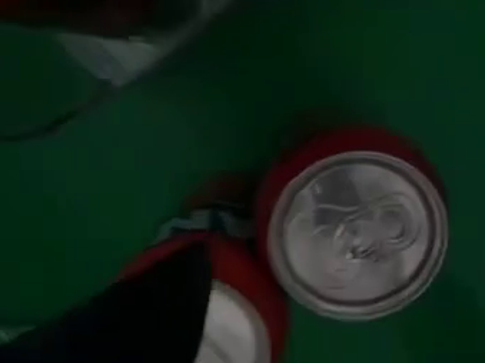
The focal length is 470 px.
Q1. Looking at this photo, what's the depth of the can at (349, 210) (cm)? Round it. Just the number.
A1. 14

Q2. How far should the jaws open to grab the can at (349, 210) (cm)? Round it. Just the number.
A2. 6

